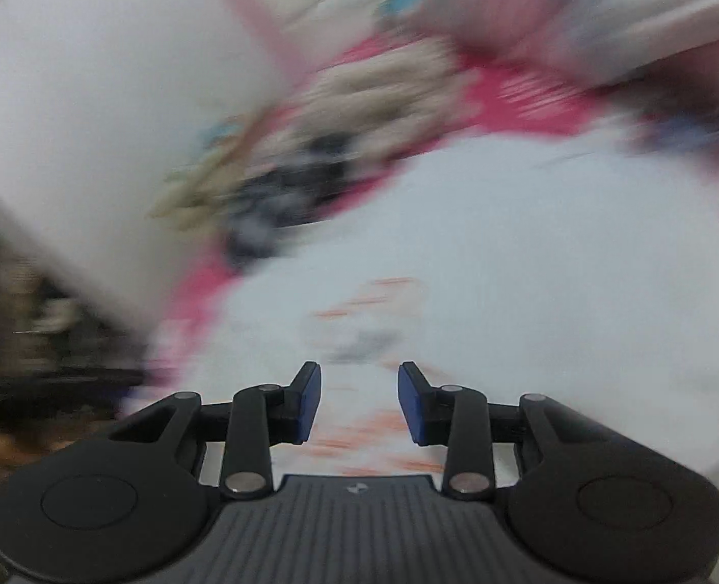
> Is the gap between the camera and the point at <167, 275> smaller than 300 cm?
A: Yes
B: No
A
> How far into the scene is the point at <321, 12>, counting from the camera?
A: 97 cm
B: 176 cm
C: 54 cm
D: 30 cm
A
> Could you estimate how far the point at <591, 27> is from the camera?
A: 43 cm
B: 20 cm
B
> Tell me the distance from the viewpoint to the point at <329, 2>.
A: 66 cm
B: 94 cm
B
